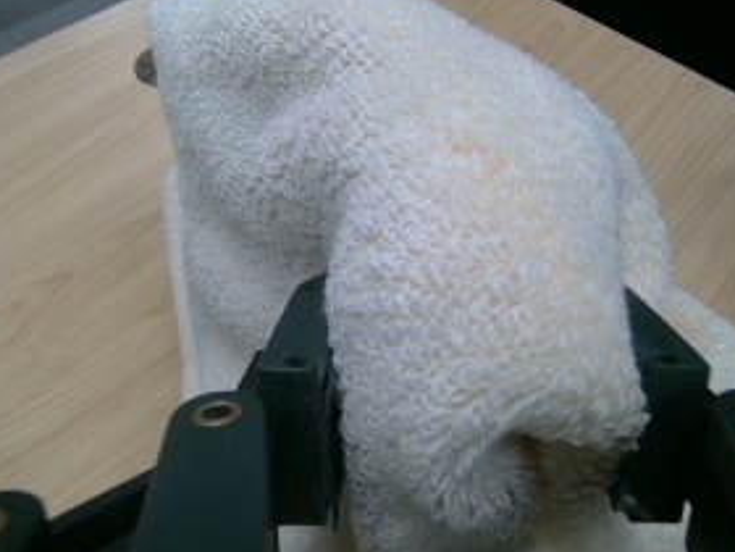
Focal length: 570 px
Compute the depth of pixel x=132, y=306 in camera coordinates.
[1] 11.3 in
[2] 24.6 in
1
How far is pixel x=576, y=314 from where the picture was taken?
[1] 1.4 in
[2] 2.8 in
2
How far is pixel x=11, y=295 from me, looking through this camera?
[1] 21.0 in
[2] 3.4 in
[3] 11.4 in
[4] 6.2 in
3
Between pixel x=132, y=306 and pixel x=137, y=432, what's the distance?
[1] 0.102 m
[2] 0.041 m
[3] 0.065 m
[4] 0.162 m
3
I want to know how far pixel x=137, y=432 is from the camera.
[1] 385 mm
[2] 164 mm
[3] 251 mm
3
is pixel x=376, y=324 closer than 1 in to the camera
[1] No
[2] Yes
1
